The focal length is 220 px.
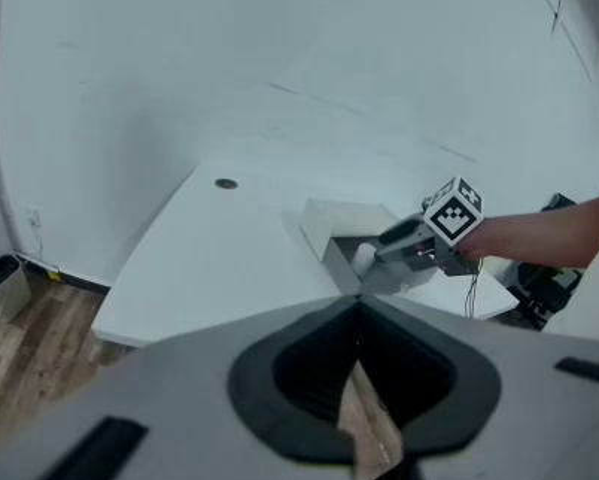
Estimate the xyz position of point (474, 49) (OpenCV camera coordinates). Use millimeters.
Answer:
(664, -733, 500)

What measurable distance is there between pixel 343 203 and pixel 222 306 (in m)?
0.37

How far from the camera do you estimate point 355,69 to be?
0.56 meters

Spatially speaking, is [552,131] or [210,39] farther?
[552,131]

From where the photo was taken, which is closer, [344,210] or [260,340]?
[260,340]

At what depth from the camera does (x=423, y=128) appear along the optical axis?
696 millimetres

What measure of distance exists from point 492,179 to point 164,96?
1.48 metres

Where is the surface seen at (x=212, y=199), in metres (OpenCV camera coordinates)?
(-0.221, -0.096, 0.563)

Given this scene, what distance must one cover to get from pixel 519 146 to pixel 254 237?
1.38 m

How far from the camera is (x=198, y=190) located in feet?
1.90

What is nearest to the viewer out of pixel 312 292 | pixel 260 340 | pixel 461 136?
pixel 260 340

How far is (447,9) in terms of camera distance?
0.42 m

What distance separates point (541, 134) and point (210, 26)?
172.7cm

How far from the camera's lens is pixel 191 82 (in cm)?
55.8

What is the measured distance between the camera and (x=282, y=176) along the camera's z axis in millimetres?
763

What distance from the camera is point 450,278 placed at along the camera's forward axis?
50.8 centimetres

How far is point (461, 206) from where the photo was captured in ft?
0.85

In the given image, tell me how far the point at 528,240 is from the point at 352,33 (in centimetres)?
73.2

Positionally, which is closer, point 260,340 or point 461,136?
point 260,340

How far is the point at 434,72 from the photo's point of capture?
0.56 m

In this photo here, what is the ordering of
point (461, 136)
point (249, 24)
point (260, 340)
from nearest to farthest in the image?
1. point (260, 340)
2. point (249, 24)
3. point (461, 136)

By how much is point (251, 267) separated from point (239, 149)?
0.45 metres

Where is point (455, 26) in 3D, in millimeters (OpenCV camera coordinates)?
(541, -776, 452)
